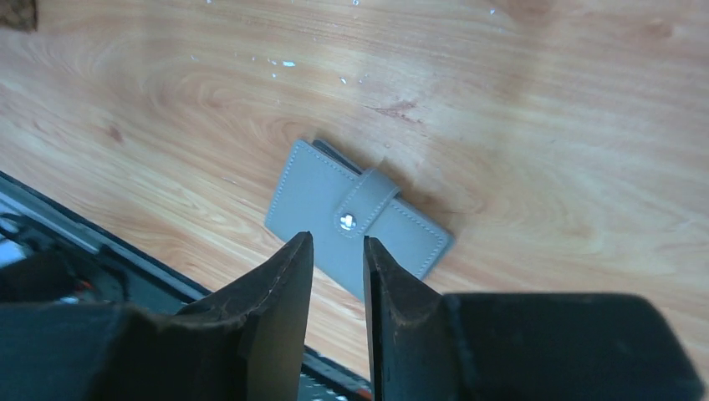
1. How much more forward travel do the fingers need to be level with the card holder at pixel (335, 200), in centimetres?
5.5cm
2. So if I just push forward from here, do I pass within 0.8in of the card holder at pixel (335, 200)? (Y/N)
N
